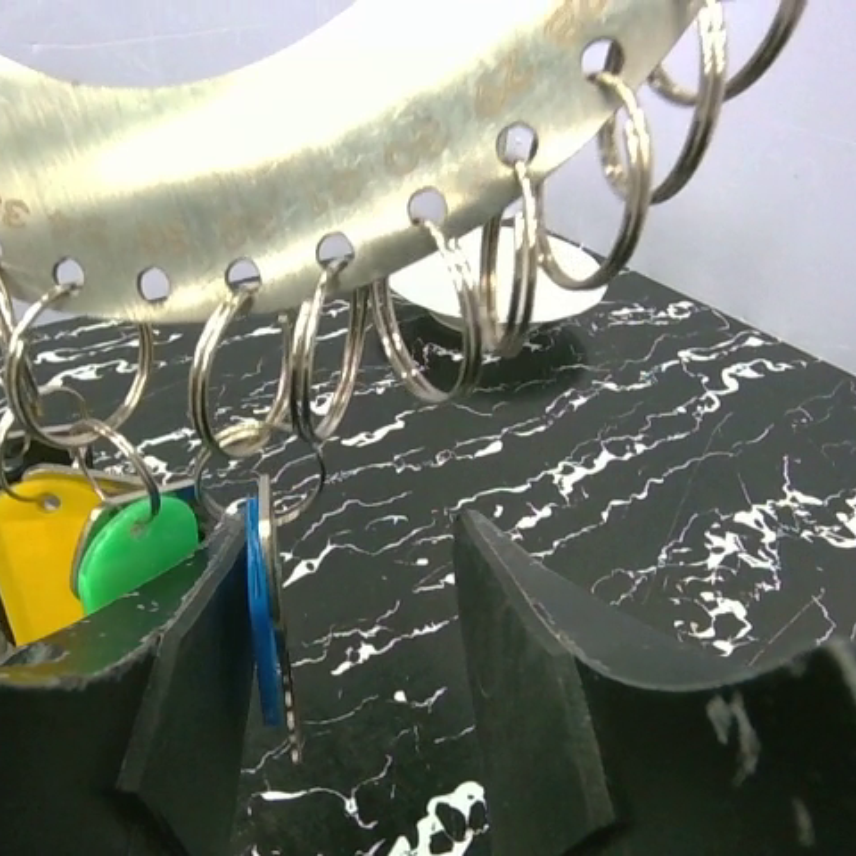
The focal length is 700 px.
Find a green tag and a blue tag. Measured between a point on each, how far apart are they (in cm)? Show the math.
Green tag: at (134, 548), depth ≈ 11.0 cm
Blue tag: at (257, 566), depth ≈ 12.0 cm
Offset in the image plane ≈ 1.8 cm
Depth offset = 12.0 - 11.0 = 1.0 cm
Straight-line distance = sqrt(offset in the image plane^2 + depth offset^2) = sqrt(1.8^2 + 1.0^2) = 2.1 cm
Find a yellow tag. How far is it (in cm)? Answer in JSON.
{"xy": [27, 535], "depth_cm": 11.0}
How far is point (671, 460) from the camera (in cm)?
49.2
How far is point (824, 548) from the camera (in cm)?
42.7
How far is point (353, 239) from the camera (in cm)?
7.9
